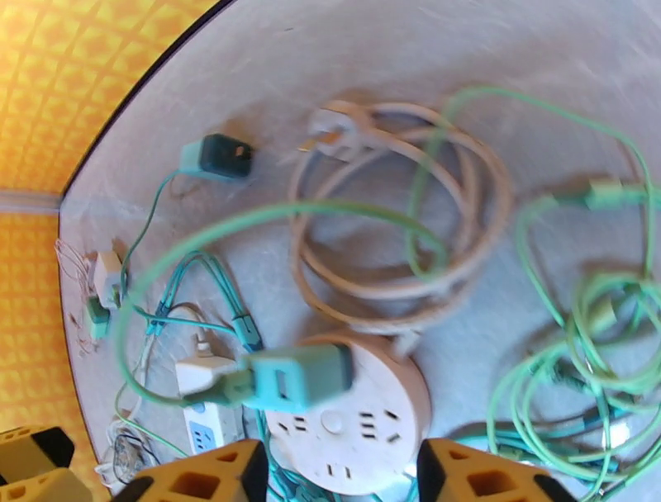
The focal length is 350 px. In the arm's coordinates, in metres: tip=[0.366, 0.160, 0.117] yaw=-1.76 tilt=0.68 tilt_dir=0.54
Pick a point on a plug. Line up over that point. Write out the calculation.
Plug: at (221, 155)
Spot straight below the gripper: (438, 360)
Offset right in the image: about -0.137 m
Offset up in the image: about 0.131 m
Image right, in the arm's axes = (cos(yaw), sin(yaw)) = (cos(-1.76), sin(-1.76)) = (-0.188, -0.982)
Image up, in the arm's axes = (-sin(yaw), cos(yaw)) = (0.982, -0.188)
Move = offset right * image right + offset up * image up = -0.137 * (-0.188, -0.982) + 0.131 * (0.982, -0.188) = (0.154, 0.110) m
New position = tip + move = (0.366, 0.160) + (0.154, 0.110) = (0.520, 0.270) m
Distance to move = sqrt(0.154^2 + 0.110^2) = 0.189 m
Already lined up (within 0.02 m)? 0.189 >= 0.02, so no
